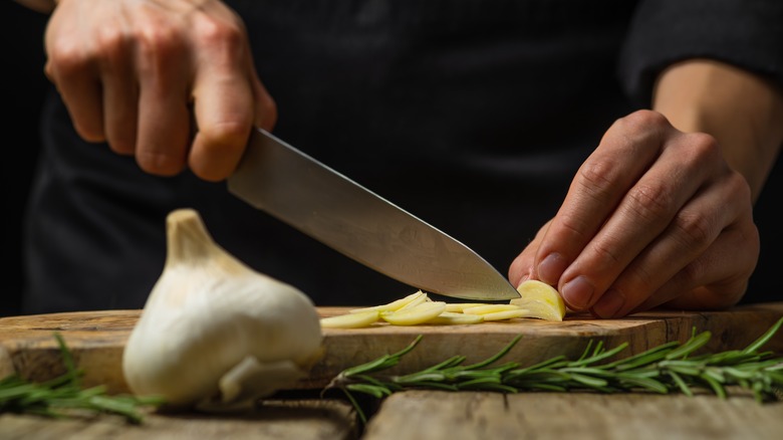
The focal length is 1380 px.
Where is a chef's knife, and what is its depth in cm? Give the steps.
Location: (360, 223)
Endpoints: (242, 161), (515, 297)
Apparent size = √((515 - 242)² + (297 - 161)²) = 305 px
Physical size ≈ 16.0 cm
Depth = focal length · physical size / apparent size = 1380 · 16.0 / 305 = 72.4 cm
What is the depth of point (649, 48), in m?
0.87
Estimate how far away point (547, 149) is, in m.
0.97
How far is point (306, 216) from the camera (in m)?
0.74
